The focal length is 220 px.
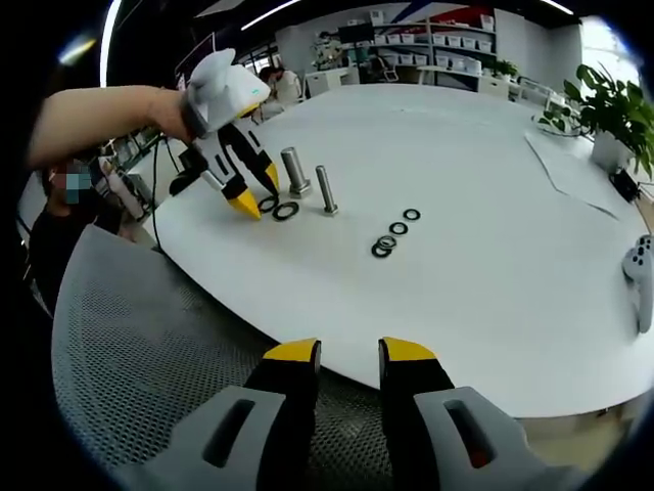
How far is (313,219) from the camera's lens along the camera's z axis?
0.823ft

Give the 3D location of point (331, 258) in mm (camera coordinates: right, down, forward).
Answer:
(-6, 12, 209)

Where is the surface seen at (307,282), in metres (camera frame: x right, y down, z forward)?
(-0.028, 0.034, 0.195)

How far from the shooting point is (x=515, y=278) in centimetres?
15.0

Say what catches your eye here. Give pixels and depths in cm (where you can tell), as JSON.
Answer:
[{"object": "white controller", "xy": [644, 266]}, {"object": "stud", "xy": [326, 188], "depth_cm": 22.4}, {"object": "mesh chair", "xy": [153, 348]}, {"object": "plant", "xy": [613, 102]}]

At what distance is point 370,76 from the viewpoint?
3.272 metres

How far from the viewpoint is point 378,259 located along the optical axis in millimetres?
197

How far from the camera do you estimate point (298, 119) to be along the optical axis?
0.584 metres

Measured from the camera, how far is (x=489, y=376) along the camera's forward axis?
0.106m

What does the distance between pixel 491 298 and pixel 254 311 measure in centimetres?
21.2

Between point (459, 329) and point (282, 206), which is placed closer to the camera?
point (459, 329)

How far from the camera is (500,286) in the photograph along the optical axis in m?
0.150

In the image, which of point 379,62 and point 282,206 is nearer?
point 282,206

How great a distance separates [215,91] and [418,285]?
0.815ft

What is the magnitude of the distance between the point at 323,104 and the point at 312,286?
0.733 m

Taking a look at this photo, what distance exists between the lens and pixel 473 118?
421 millimetres

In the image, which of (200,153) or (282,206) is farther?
(282,206)

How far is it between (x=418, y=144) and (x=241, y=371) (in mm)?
413
